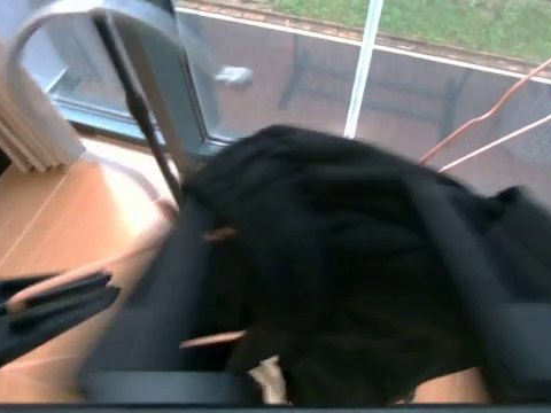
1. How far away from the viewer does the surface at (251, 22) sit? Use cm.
104.1 centimetres
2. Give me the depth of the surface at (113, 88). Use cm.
145.4 centimetres
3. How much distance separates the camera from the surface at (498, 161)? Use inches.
46.3 inches
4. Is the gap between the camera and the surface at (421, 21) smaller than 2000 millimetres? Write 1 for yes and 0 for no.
1
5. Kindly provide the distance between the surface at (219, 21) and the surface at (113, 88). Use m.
0.613 metres
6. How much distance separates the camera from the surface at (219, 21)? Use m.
1.070 metres
